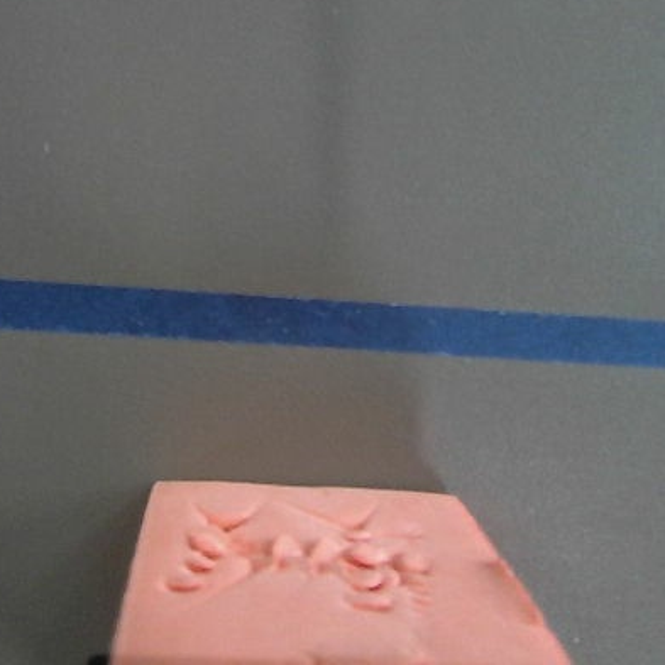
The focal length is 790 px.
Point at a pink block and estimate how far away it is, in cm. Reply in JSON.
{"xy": [251, 572], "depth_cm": 12.3}
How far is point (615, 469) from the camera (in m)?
0.16
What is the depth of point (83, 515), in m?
0.16
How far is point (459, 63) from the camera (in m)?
0.15
